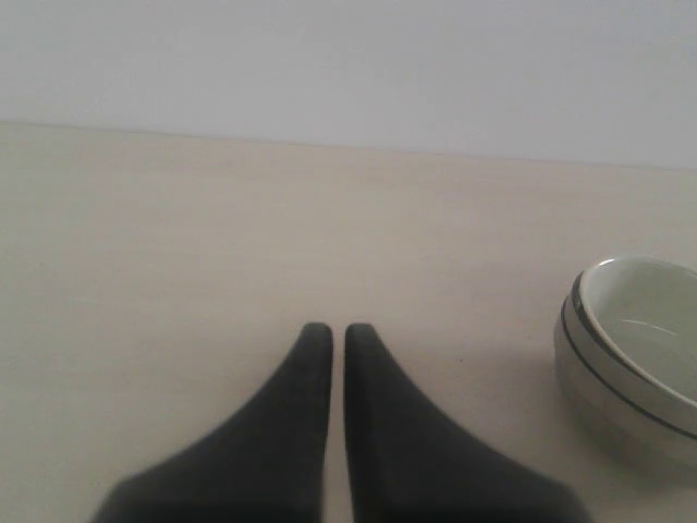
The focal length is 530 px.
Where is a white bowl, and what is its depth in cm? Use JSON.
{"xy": [648, 321], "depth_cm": 36.7}
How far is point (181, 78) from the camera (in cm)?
63.5
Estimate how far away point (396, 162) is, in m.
0.67
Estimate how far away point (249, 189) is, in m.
0.57
